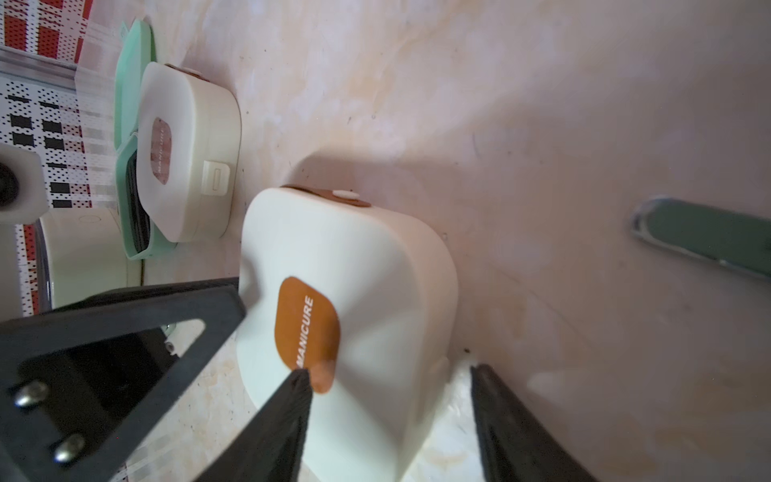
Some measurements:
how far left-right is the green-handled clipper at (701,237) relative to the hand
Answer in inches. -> right by 3
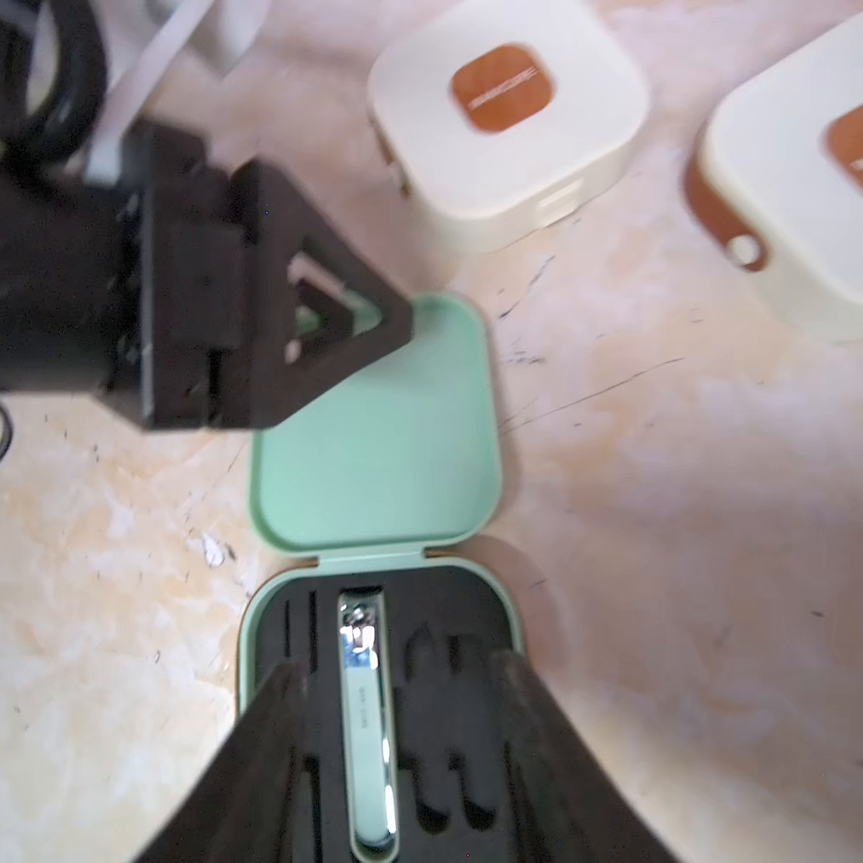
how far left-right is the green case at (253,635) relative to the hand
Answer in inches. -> left by 2
